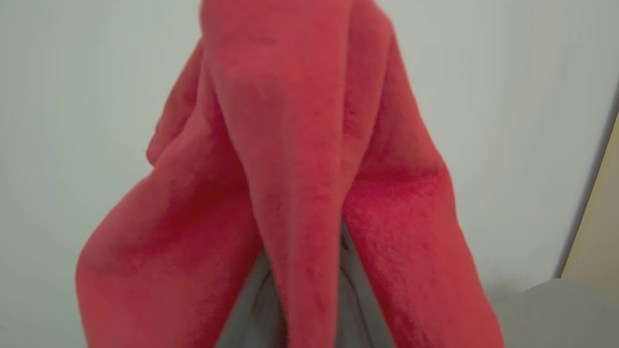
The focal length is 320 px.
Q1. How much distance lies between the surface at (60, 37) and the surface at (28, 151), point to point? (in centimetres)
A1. Roughly 9.5cm in a straight line.

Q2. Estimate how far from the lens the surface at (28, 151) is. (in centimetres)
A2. I'd estimate 25.0cm.

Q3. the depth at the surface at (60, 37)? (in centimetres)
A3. The camera is 24.1cm from the surface at (60, 37).

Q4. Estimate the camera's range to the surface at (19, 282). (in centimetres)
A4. Roughly 27.0cm.

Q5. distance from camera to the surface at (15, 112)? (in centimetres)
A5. About 24.0cm.

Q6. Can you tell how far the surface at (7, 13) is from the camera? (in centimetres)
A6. I'd say 22.3cm.

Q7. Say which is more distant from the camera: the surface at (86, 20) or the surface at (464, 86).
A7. The surface at (464, 86) is further.

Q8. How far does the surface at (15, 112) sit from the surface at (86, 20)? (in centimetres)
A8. About 9.0cm apart.

